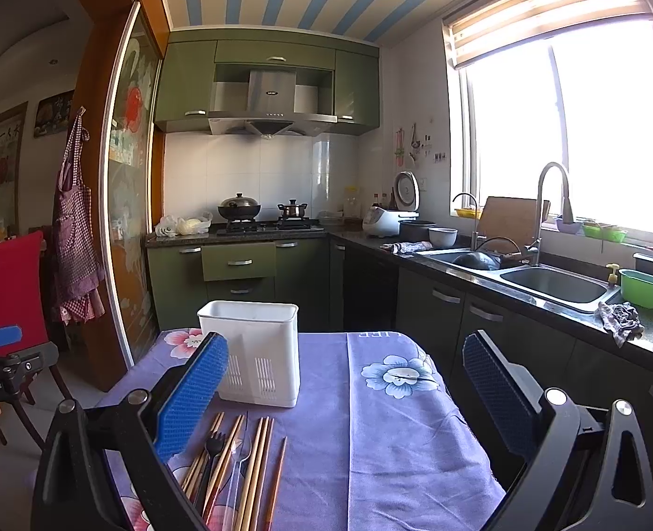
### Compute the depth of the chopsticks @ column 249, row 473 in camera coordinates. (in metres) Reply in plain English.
Measured from the camera, the chopsticks @ column 249, row 473 is 0.278 metres away.

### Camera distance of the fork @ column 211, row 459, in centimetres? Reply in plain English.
The fork @ column 211, row 459 has a depth from the camera of 29.3 centimetres.

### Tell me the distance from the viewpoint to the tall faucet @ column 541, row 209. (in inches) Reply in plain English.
The estimated depth of the tall faucet @ column 541, row 209 from the camera is 35.3 inches.

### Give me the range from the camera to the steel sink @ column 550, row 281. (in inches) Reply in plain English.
The distance from the camera to the steel sink @ column 550, row 281 is 33.5 inches.

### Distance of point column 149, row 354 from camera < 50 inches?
yes

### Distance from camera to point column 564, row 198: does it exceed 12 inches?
yes

